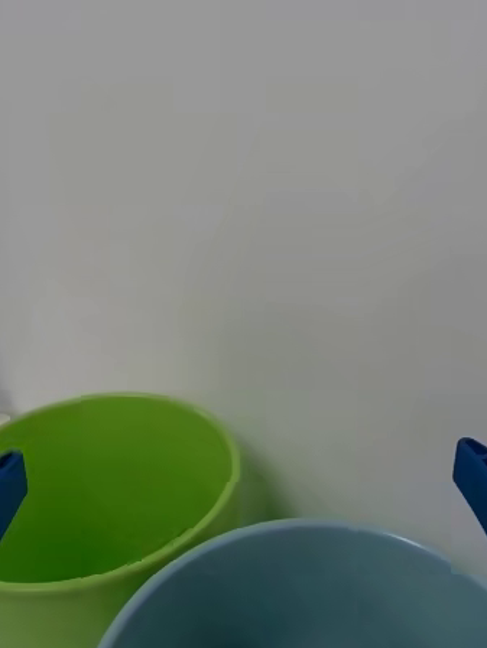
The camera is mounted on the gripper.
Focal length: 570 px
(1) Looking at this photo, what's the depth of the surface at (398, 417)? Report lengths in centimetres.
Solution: 26 centimetres
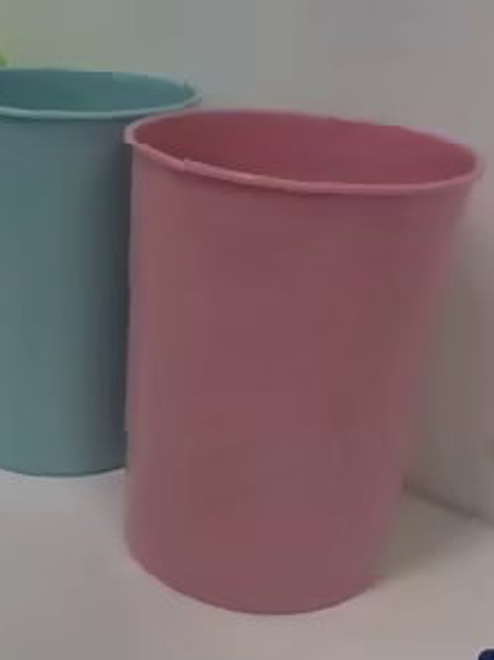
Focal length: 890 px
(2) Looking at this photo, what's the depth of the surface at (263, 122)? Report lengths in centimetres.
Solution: 50 centimetres
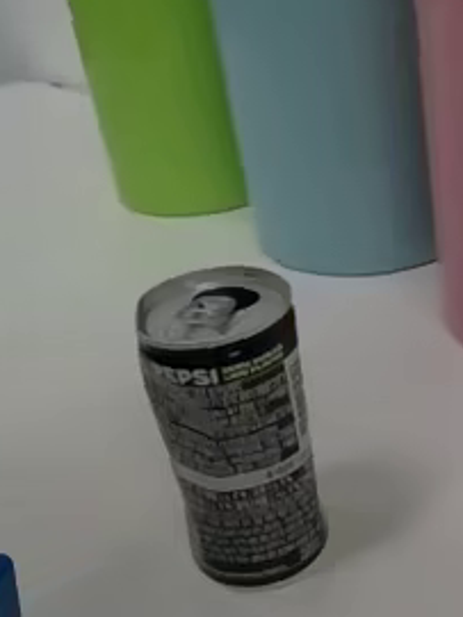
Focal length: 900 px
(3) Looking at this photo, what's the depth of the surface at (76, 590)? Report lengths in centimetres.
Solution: 34 centimetres
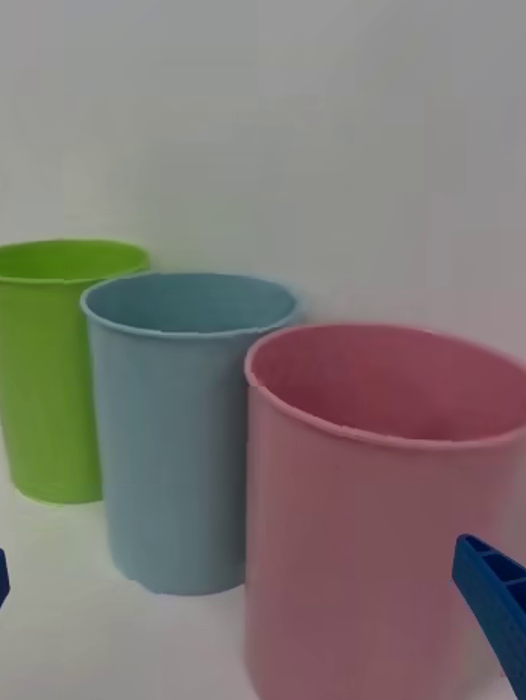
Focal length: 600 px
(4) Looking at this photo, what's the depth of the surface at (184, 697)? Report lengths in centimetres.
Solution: 37 centimetres
